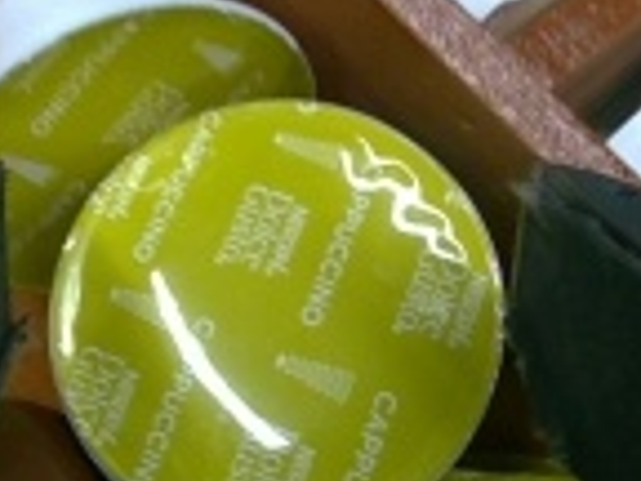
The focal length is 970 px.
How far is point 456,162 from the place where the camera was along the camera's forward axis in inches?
4.84

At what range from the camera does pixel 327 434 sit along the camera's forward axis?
0.305 ft

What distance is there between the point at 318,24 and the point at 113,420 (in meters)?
0.062

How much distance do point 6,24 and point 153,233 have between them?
4.2 centimetres

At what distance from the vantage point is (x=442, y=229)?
96 mm

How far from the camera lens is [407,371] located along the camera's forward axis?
92 mm

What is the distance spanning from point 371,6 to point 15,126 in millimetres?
46

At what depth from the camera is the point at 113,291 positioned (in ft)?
0.297

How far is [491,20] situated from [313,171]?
5.0cm

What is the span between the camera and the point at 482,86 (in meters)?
0.113

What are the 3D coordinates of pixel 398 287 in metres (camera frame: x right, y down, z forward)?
(0.007, 0.004, 0.093)

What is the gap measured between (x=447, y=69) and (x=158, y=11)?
3.5cm

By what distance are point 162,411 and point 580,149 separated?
0.181 feet

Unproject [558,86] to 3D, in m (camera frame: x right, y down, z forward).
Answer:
(0.027, -0.018, 0.116)

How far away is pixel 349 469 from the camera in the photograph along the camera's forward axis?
0.098 m

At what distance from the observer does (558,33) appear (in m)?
0.117

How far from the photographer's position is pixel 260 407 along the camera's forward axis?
9.0 cm

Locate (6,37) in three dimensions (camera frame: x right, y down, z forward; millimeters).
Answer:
(-38, -25, 113)
